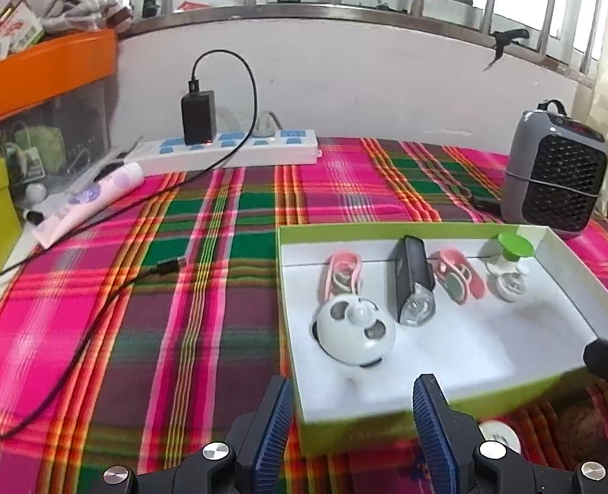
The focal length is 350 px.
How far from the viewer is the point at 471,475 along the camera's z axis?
6.0 centimetres

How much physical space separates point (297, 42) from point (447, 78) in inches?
10.52

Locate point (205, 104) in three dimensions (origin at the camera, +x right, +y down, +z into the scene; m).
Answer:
(-0.125, -0.178, 0.395)

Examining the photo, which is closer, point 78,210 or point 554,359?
point 554,359

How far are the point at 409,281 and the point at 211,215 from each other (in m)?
0.20

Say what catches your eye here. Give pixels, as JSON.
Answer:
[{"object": "loose black cable", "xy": [88, 336]}]

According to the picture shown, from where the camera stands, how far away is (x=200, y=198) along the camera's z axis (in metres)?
0.35

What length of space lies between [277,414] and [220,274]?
6.54 inches

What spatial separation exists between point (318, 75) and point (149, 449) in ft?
1.83

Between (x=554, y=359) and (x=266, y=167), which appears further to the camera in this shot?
(x=266, y=167)

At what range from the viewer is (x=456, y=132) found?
59.2 centimetres

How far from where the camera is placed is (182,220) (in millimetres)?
316

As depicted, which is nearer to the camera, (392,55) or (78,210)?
(78,210)

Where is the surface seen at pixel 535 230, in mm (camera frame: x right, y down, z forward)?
(202, -21, 259)

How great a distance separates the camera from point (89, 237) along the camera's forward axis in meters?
0.30

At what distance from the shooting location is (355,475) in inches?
5.23

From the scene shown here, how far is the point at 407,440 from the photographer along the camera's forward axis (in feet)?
0.47

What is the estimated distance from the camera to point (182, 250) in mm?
275
